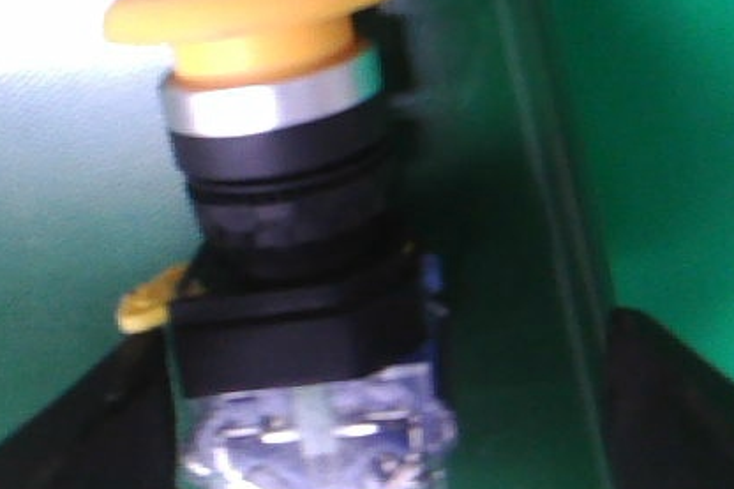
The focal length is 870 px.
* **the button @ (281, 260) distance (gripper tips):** 1 in
